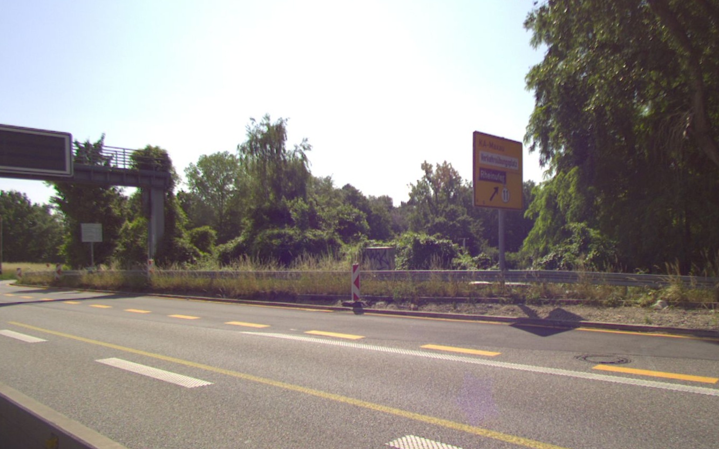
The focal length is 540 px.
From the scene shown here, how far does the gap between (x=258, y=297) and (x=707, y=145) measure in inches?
625

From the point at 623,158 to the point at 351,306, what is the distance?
13662 millimetres

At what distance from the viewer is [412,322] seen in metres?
12.2

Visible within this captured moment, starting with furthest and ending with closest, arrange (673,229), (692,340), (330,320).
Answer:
(673,229)
(330,320)
(692,340)

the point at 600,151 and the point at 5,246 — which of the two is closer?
the point at 600,151

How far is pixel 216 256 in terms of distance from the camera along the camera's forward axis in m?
34.6

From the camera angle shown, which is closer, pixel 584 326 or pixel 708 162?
pixel 584 326

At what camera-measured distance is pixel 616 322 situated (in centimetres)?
1103

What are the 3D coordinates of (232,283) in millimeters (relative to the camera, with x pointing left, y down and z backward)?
(4854, 2199, -21003)

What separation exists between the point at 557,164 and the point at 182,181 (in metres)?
20.1

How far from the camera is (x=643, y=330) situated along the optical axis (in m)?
9.57

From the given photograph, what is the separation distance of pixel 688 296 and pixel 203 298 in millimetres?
16952

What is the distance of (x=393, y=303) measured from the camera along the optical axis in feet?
50.2

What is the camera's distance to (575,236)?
21.2 meters

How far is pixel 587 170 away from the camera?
2013cm

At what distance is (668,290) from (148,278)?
21777 mm

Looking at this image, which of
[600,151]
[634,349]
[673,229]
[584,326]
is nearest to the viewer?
[634,349]

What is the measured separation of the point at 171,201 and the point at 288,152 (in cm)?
718

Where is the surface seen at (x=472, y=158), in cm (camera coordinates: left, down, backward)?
(-281, -159, -1327)

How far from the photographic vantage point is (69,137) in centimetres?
2632

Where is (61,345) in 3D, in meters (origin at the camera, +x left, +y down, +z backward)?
(5.44, 2.17, -10.21)

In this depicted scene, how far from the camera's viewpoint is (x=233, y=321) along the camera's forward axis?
13585 mm

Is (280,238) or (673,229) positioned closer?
(673,229)
